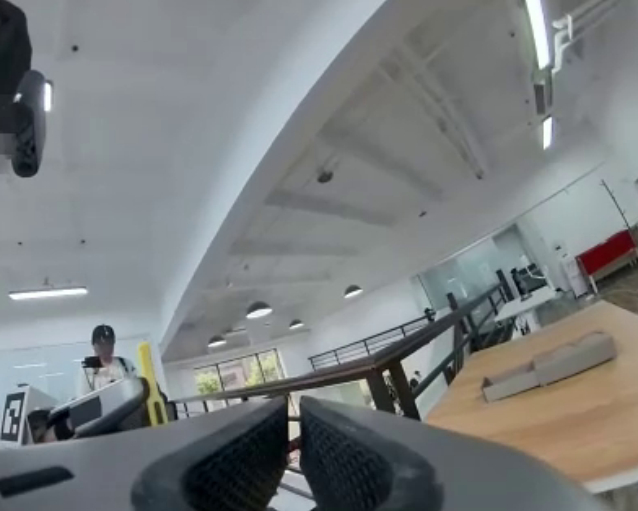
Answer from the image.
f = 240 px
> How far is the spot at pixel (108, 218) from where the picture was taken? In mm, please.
2499 mm.
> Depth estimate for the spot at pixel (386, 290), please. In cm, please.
629.6 cm.
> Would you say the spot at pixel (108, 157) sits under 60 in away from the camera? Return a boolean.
False
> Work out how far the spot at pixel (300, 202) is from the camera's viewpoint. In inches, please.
152.2 in.
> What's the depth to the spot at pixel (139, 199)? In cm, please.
250.4 cm.
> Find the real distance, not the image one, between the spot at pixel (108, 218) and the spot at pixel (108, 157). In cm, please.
100.2 cm.
